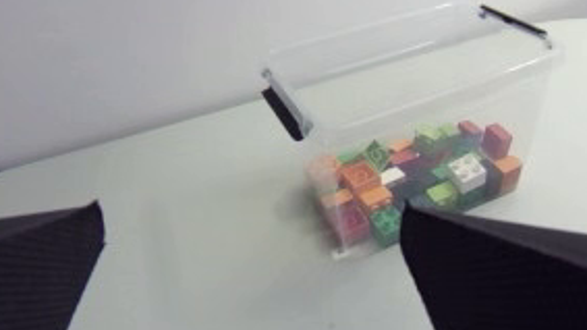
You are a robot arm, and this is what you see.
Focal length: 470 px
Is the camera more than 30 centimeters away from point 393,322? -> Yes
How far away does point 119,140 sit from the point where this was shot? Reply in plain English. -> Point 119,140 sits about 76.4 centimeters away.
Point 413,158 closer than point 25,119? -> Yes
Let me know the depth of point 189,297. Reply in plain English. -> Somewhere near 46.5 centimeters.
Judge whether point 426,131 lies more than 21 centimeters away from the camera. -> Yes
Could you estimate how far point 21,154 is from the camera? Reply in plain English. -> It's roughly 72.0 centimeters from the lens.
